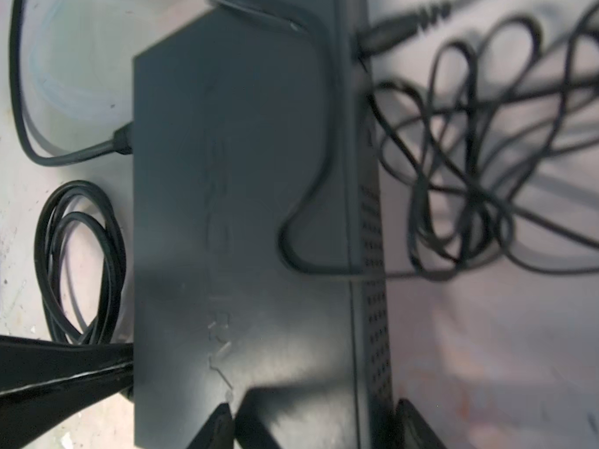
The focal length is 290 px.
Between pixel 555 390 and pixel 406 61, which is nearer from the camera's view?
pixel 555 390

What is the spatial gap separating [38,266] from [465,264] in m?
0.252

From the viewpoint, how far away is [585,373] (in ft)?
0.231

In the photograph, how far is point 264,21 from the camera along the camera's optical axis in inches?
3.93

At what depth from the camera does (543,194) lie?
0.260 ft

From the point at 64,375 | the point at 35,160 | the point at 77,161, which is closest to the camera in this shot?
the point at 64,375

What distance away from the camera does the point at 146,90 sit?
0.129 metres

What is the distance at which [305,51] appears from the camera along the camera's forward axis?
0.091 meters

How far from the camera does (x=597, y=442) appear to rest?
6.8cm

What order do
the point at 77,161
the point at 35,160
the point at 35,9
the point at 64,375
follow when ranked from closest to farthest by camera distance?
1. the point at 64,375
2. the point at 77,161
3. the point at 35,160
4. the point at 35,9

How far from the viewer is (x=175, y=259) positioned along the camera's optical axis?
110 mm

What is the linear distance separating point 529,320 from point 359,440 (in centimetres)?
5.6

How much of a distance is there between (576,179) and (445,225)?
0.033 m

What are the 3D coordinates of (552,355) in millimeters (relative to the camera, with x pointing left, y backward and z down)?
(-68, -74, 33)

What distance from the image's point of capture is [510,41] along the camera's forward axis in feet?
0.286

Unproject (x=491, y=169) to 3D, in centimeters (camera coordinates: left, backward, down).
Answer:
(-5.6, -8.6, -1.5)

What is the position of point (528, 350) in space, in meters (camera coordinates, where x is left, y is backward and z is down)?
(-0.063, -0.077, 0.033)

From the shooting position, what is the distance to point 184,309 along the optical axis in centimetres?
10.3

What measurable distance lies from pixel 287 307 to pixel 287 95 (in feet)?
0.193

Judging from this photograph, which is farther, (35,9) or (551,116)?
(35,9)

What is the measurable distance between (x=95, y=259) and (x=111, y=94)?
3.83 inches

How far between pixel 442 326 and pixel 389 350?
0.72 inches

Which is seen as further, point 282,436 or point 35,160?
point 35,160
